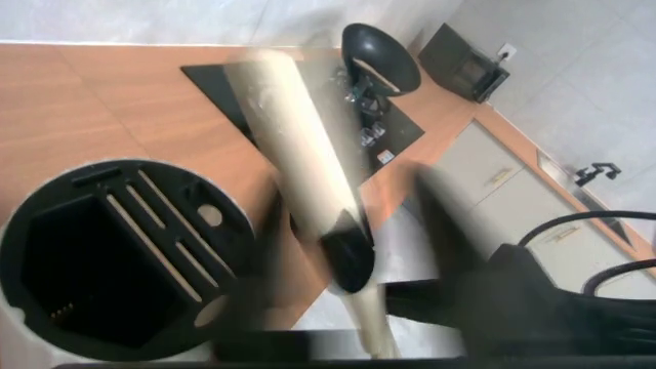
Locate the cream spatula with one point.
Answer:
(308, 153)

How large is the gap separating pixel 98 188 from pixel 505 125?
2.055 metres

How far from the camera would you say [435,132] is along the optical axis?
118.9 cm

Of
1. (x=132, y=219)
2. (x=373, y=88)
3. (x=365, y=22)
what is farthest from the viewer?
(x=365, y=22)

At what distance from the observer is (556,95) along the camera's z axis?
1789 millimetres

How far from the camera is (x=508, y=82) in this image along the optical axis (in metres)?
1.873

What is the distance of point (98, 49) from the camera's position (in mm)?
556

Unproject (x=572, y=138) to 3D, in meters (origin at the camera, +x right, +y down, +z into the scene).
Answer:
(1.346, -0.270, 1.822)

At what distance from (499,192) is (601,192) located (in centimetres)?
66.1

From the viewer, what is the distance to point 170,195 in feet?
0.760

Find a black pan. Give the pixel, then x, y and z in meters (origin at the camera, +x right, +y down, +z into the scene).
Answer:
(379, 56), at (0.161, -0.415, 1.052)

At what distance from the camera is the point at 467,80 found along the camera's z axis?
5.567 feet

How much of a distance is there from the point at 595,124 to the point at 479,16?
0.847 metres

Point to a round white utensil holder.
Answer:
(91, 267)

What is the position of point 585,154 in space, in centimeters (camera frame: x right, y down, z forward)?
(141.9, -18.5, 182.0)

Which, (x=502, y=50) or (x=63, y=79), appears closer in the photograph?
(x=63, y=79)

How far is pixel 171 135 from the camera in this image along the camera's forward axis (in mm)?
521

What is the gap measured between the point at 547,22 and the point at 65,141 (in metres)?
2.090

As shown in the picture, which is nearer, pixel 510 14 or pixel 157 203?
pixel 157 203

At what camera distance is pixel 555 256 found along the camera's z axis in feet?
5.365
